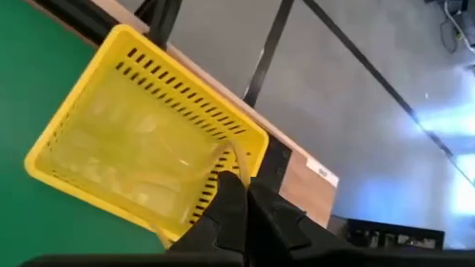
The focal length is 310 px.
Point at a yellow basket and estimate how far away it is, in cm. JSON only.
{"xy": [141, 123], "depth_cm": 25.9}
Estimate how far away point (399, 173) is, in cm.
212.1
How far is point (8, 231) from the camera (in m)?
0.202
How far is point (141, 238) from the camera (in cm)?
25.2
